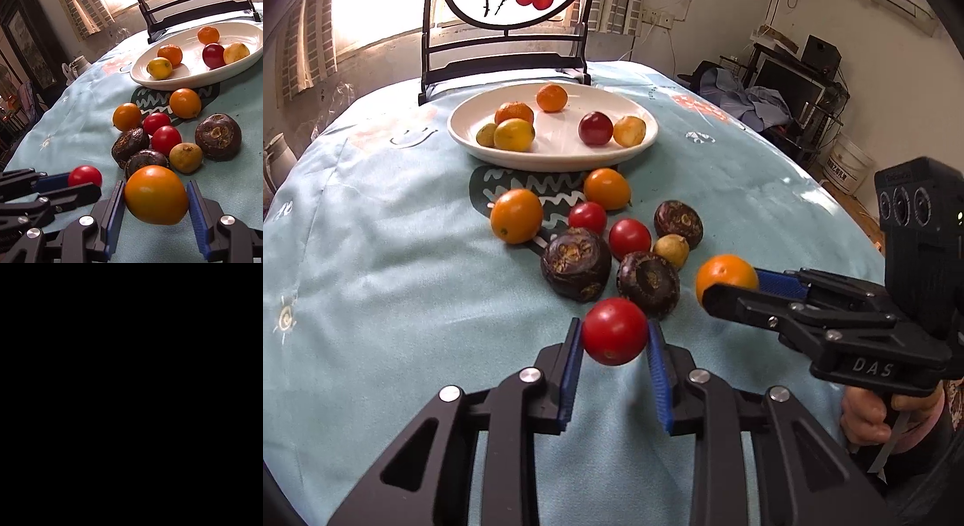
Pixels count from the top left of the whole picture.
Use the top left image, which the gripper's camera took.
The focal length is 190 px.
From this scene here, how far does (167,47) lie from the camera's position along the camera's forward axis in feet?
0.989

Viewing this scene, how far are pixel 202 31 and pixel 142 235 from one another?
36.1 centimetres

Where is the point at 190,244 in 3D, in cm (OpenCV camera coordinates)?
(3.9, 7.8, 10.7)

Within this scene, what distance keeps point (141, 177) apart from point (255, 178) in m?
0.089

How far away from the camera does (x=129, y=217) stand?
15.2 centimetres

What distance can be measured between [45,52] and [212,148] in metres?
1.726

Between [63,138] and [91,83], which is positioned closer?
[63,138]

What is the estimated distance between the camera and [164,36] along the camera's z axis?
0.552 meters

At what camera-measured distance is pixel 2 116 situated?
9.772 feet

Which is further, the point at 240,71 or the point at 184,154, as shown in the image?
the point at 240,71

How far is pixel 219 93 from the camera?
21.4cm

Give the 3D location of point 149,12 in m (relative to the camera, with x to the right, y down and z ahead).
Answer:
(0.048, -0.404, 0.539)

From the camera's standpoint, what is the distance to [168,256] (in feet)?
0.356

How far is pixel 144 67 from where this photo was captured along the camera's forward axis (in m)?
0.354

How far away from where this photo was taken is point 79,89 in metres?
0.501

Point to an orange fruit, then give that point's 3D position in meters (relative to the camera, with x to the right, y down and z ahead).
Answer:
(156, 194), at (0.013, 0.035, 0.099)

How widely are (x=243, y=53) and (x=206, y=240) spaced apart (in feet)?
0.739

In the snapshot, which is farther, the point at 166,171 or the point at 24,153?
the point at 24,153
